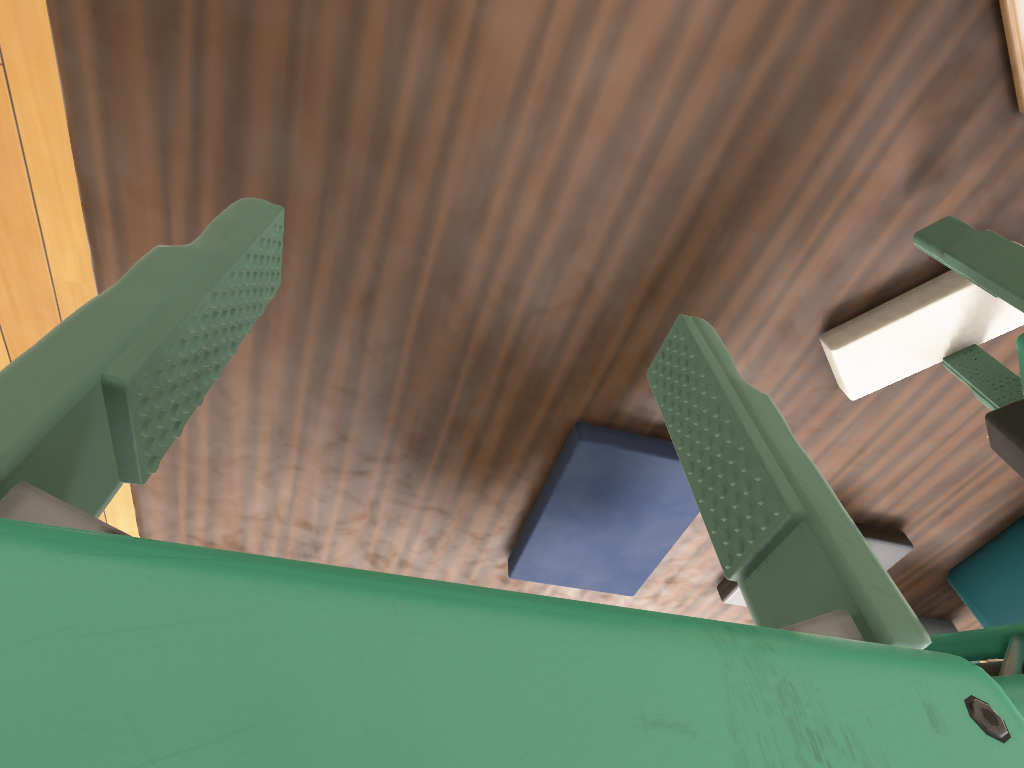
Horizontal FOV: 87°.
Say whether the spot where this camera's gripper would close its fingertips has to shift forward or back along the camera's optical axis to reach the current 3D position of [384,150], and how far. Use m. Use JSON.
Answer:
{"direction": "forward", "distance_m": 0.168}

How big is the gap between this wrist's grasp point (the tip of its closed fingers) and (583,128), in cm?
21.1

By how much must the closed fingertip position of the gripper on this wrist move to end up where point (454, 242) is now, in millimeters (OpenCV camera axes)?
(-30, -69, 203)

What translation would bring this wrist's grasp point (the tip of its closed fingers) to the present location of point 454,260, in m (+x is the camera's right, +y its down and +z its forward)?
(-0.031, -0.059, 0.210)

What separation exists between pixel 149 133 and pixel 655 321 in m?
0.34

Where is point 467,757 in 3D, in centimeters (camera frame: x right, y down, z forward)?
(-0.3, 2.7, 3.8)

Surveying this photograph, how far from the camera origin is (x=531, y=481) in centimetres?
48.7

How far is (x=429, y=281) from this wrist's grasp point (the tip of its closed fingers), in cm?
22.9

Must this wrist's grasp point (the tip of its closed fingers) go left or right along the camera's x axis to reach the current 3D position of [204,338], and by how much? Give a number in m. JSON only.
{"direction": "left", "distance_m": 0.048}

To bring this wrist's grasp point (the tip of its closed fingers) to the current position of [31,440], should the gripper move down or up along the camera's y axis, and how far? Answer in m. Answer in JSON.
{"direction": "down", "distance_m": 0.029}

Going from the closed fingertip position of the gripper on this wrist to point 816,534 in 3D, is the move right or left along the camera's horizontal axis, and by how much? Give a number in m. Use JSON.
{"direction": "right", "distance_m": 0.059}

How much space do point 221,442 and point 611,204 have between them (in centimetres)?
36.1

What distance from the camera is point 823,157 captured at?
1.058ft

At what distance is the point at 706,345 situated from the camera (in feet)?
0.45

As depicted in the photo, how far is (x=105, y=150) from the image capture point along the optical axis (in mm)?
307

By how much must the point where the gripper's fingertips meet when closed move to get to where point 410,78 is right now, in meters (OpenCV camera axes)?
(-0.048, -0.143, 0.146)

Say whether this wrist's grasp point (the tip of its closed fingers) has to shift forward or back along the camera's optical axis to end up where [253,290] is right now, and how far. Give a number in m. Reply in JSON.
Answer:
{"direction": "back", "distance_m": 0.027}

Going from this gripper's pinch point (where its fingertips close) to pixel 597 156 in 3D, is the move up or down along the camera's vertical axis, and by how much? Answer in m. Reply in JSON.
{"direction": "up", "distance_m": 0.112}

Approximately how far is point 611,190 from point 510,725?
1.082ft

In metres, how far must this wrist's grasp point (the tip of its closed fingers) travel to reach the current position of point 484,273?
0.22
